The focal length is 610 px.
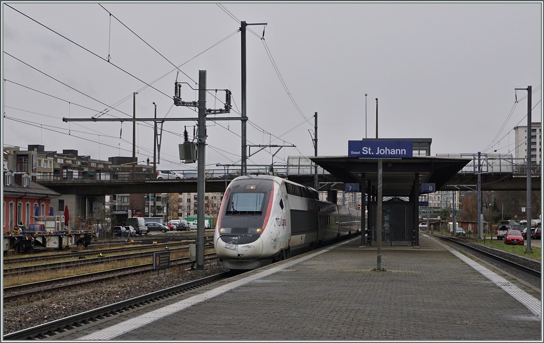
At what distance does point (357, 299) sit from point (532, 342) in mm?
4243

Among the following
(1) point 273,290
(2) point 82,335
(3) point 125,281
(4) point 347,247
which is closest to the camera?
(2) point 82,335

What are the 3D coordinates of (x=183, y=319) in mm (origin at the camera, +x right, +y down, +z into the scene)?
(-1413, 2357, 9750)

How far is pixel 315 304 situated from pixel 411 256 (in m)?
14.6

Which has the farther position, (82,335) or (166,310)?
(166,310)

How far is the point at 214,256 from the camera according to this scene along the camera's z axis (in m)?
29.9

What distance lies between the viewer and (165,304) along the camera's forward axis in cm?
1166

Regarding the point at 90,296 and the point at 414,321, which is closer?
the point at 414,321

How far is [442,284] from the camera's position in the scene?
48.9ft

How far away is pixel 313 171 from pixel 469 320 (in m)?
48.0

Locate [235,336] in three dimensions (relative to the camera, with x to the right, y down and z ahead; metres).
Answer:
(-0.50, 2.25, 8.32)

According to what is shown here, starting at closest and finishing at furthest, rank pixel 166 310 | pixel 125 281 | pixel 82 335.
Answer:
pixel 82 335, pixel 166 310, pixel 125 281

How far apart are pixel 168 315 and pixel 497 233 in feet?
183

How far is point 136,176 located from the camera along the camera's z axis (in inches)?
2393

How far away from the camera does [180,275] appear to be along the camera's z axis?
64.7 ft

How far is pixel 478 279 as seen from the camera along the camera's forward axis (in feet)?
53.5

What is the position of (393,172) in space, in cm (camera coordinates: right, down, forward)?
(630, 7, 3175)

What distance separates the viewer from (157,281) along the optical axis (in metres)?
18.0

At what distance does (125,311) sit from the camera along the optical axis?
11.6 meters

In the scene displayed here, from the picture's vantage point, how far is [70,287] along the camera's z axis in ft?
54.0

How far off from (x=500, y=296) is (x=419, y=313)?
3.41 metres

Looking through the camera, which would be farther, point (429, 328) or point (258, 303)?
point (258, 303)

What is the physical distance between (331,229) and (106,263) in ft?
57.5
